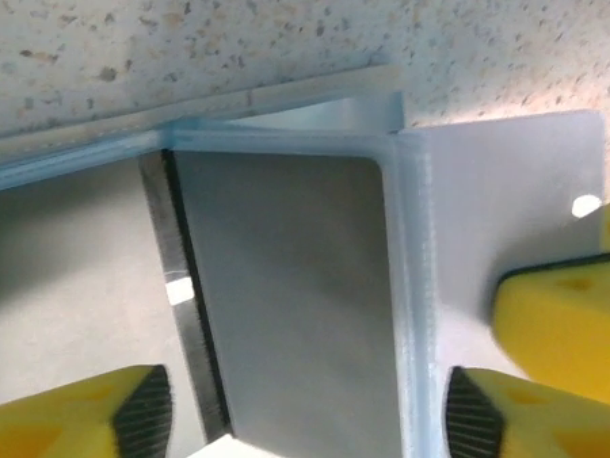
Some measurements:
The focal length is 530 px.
Please report the distance between the lens and pixel <87, 304>. [millimeters] Format: JSON
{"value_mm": 122}
Please report the distance between the lens and pixel <300, 141>. [millimeters] Format: JSON
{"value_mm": 97}
Please report the distance between the lens and pixel <118, 233>. [millimeters] Format: JSON
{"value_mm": 122}
Please report the distance between the lens and pixel <114, 103>. [millimeters] Format: JSON
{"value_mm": 121}
Please report the distance between the lens and pixel <250, 206>. [millimeters] Format: JSON
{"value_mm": 112}
Please report the distance between the lens and pixel <517, 320>. [millimeters] Format: JSON
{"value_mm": 107}
